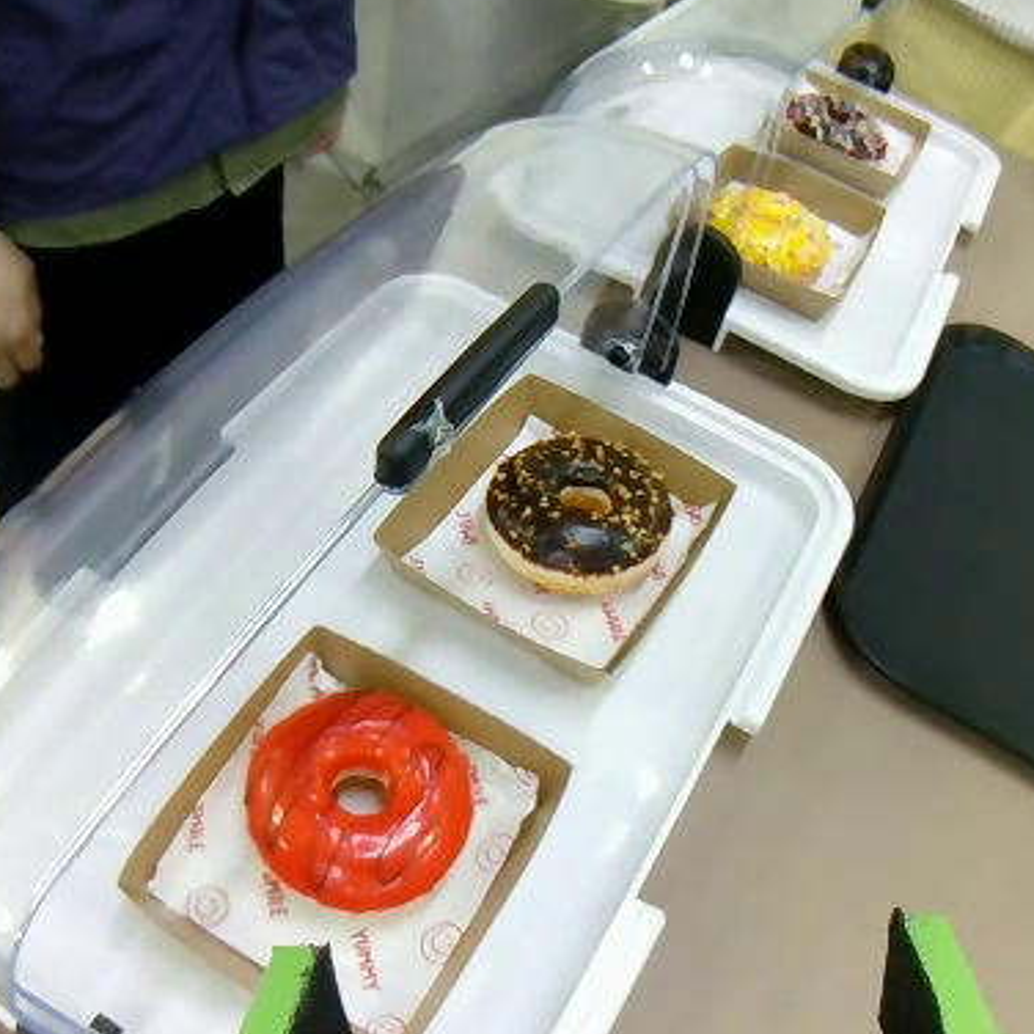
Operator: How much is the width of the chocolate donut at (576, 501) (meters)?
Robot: 0.092 m
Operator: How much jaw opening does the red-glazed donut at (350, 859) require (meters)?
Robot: 0.090 m
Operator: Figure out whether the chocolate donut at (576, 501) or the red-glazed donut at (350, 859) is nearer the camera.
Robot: the red-glazed donut
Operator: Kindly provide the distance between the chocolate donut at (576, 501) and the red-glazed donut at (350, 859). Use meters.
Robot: 0.214 m
